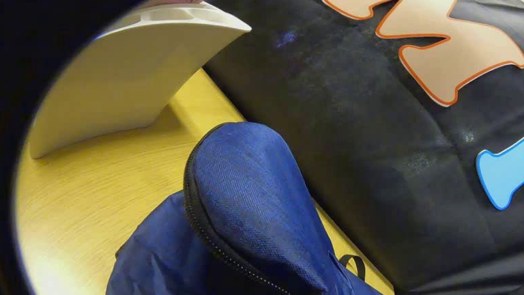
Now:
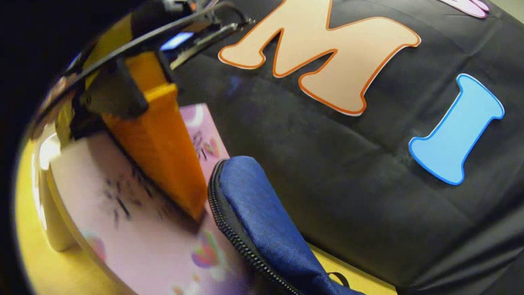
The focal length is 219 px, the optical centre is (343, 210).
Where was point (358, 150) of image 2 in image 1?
[430, 140]
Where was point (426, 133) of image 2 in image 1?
[496, 150]
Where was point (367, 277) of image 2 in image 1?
[375, 271]
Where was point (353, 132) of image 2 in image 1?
[432, 120]
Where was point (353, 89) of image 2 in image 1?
[450, 79]
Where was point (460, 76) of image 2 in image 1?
out of view
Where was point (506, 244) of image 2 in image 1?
[509, 279]
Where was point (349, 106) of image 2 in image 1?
[440, 94]
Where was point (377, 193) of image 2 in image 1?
[428, 190]
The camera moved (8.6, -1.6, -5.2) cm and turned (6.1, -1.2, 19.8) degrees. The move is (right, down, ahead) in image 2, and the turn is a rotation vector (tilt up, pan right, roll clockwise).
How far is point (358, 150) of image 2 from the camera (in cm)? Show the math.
Match in image 1: (430, 140)
Lens distortion: too large to triangulate
Estimated depth ~ 43.6 cm
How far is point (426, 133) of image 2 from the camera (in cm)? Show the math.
Match in image 1: (496, 150)
Lens distortion: too large to triangulate
Estimated depth ~ 41.8 cm
